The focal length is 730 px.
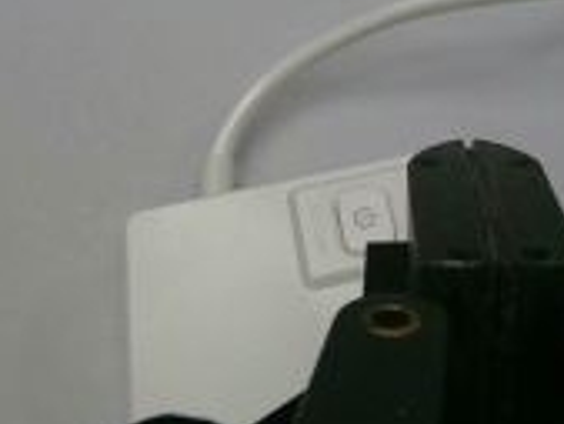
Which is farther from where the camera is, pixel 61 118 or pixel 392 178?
pixel 61 118

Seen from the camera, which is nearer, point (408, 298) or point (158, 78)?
point (408, 298)

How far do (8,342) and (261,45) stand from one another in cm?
11.8

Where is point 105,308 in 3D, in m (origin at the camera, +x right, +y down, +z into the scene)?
(-0.047, 0.026, 0.210)

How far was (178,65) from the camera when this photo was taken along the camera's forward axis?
0.821 feet

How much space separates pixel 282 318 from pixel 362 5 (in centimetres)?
12.8

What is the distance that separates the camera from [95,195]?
0.229 m

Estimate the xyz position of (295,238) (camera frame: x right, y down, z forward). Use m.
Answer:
(0.004, 0.006, 0.183)

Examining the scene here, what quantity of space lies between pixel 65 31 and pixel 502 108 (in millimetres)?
154

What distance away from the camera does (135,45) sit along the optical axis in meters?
0.258

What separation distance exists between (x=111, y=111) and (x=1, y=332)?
0.075m

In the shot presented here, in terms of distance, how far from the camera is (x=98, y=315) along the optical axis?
0.687 feet

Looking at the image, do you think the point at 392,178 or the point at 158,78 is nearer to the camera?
the point at 392,178

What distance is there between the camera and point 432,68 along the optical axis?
23.3 cm

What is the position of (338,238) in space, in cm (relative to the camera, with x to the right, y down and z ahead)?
(1.4, 0.6, 18.0)

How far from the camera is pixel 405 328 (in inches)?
2.74

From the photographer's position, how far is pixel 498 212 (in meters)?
0.082

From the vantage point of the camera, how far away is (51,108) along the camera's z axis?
0.249 meters

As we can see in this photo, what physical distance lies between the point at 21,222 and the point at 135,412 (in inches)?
3.29

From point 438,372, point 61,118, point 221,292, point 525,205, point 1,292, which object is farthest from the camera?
point 61,118

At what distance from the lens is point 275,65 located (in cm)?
24.3

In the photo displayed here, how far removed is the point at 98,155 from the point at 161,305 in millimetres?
74

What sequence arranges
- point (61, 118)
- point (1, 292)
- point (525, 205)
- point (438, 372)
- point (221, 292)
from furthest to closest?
point (61, 118) → point (1, 292) → point (221, 292) → point (525, 205) → point (438, 372)
